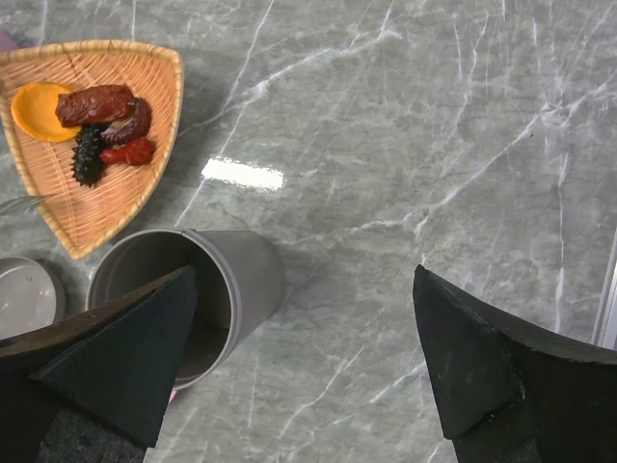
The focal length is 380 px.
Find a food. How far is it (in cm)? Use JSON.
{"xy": [33, 105], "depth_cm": 38.3}
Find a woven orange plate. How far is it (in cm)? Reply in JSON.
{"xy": [84, 216], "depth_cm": 39.6}
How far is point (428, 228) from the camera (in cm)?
37.6
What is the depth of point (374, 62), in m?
0.38
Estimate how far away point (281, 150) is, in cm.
39.3
